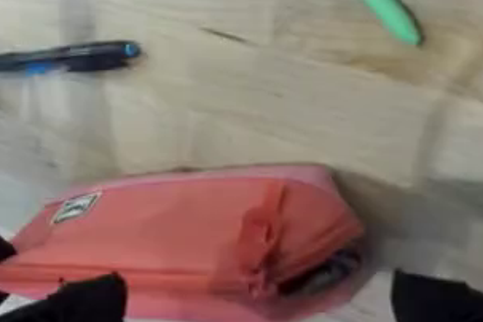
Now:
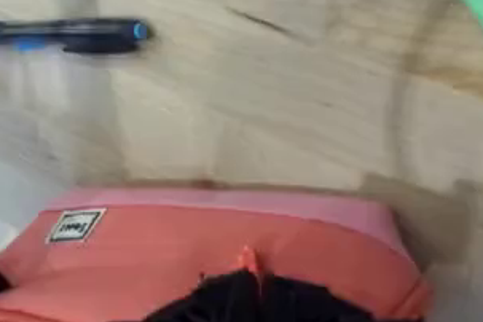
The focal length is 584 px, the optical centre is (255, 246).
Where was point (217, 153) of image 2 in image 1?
[192, 145]
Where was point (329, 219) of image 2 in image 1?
[280, 177]
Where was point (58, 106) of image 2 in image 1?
[59, 118]
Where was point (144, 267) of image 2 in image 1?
[133, 222]
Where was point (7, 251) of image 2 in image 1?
[16, 236]
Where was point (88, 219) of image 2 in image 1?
[87, 201]
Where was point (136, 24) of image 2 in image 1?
[127, 44]
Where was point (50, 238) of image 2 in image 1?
[54, 220]
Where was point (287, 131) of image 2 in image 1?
[247, 119]
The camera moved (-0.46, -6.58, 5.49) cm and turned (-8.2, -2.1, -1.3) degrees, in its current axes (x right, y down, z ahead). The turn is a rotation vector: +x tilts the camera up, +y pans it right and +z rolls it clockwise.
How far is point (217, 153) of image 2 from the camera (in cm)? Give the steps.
Same point in image 1: (192, 145)
Lens distortion: small
With the camera's turn undone = (192, 145) rotated by (8.2, 2.1, 1.3) degrees = (215, 55)
Parallax in y = 55 - 153 = -98 px
Pixels from centre = 55 - 246 = -191 px
Depth = (focal length × move down - pixels from centre × move ahead) / parallax = (584 × (-6.58) - (-191) × 5.49) / (-98) = (-3842.72 - (-1048.59)) / (-98) = -2794.13 / (-98) = 28.5 cm
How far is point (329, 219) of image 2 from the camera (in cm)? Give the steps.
Same point in image 1: (280, 177)
Lens distortion: small
With the camera's turn undone = (280, 177) rotated by (8.2, 2.1, 1.3) degrees = (305, 91)
Parallax in y = 91 - 219 = -128 px
Pixels from centre = 91 - 246 = -155 px
Depth = (focal length × move down - pixels from centre × move ahead) / parallax = (584 × (-6.58) - (-155) × 5.49) / (-128) = (-3842.72 - (-850.95)) / (-128) = -2991.77 / (-128) = 23.4 cm
